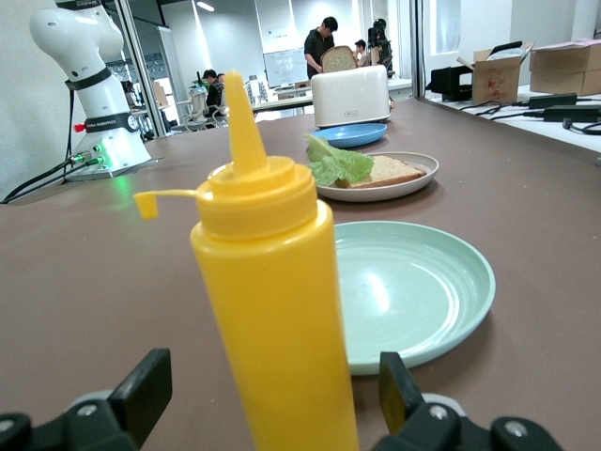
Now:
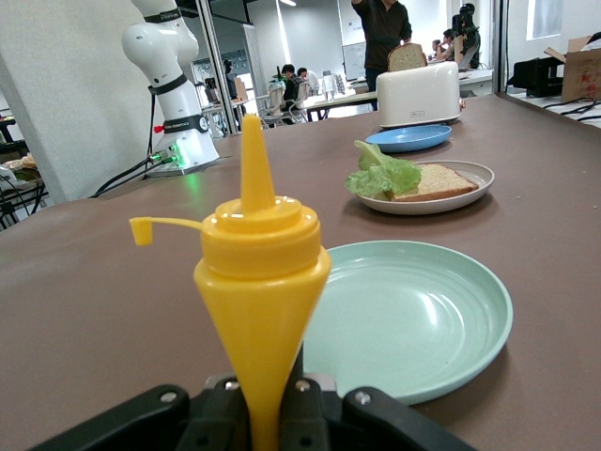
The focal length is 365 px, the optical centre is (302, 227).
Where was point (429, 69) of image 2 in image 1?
[360, 72]
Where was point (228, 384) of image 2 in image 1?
on the gripper
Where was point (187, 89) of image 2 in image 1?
[112, 84]
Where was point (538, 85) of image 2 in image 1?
[452, 91]
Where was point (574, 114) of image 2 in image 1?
[486, 114]
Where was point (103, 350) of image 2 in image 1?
[56, 362]
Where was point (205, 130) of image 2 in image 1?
[134, 129]
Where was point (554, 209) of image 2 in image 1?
[493, 190]
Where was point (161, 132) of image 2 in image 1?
[83, 132]
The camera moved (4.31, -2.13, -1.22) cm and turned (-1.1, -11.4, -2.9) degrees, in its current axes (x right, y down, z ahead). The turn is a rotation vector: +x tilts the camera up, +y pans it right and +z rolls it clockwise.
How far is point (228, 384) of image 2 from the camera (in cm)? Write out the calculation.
Same point in image 1: it moves with the camera, so can't triangulate
Depth: about 11.9 cm
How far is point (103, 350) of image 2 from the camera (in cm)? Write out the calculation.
Same point in image 1: (56, 362)
Lens distortion: small
Corrected for the turn = (56, 362) rotated by (1.1, 11.4, 2.9) degrees = (146, 331)
Disparity in x = 146 - 103 = 43 px
Pixels from centre = 146 - 302 = -156 px
Depth = (focal length * move right - pixels from centre * move ahead) / disparity = (365 * 4.31 - (-156) * (-1.22)) / 43 = (1573.15 - 190.32) / 43 = 1382.83 / 43 = 32.2 cm
